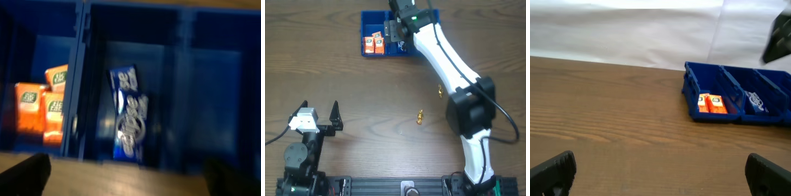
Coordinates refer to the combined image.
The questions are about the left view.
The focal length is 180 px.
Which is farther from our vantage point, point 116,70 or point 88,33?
point 116,70

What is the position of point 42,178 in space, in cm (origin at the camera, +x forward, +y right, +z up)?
(8.8, -4.4, -4.0)

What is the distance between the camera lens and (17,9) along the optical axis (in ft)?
0.620

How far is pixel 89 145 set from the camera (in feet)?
0.679

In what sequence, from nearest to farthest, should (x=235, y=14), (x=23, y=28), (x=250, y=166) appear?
(x=235, y=14) < (x=250, y=166) < (x=23, y=28)

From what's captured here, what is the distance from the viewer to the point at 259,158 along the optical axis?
0.182 meters

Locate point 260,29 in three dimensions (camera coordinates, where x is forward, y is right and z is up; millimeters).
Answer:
(185, 135, 71)

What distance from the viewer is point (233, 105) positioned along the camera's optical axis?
0.236m

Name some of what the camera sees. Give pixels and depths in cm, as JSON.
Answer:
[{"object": "long blue bar", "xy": [130, 115], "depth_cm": 19.2}]

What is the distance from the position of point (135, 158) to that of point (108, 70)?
11.0 centimetres

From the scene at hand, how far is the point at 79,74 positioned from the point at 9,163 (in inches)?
7.07

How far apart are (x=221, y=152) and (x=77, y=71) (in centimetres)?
20.2

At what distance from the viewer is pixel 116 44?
0.247 m

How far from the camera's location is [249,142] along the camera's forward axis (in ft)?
0.657

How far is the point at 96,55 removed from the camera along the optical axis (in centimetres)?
20.8

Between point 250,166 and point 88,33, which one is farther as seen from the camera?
point 250,166

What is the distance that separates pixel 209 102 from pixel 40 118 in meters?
0.219

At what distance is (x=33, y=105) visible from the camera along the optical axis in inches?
8.49
